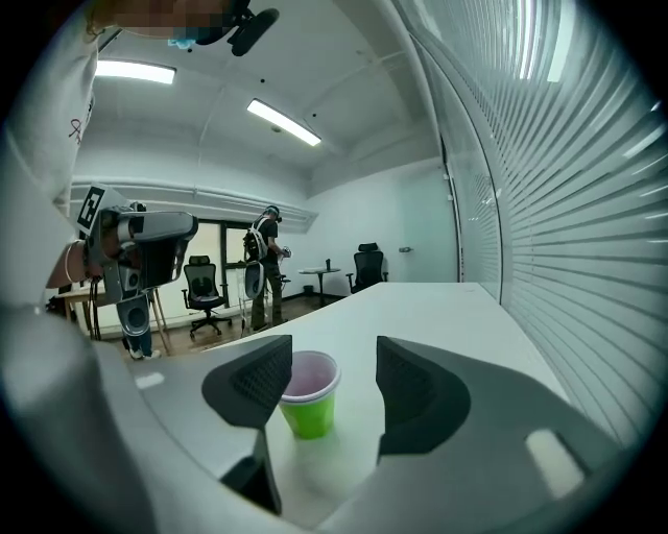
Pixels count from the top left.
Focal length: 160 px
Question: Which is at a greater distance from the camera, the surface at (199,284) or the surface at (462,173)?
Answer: surface at (199,284)

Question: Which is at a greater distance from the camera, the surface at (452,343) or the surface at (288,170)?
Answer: surface at (288,170)

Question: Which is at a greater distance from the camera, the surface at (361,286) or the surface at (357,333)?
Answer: surface at (361,286)

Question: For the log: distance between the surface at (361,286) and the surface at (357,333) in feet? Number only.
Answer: 7.4

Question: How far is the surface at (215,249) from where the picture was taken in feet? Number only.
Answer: 9.0

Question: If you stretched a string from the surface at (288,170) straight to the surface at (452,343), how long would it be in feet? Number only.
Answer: 14.0

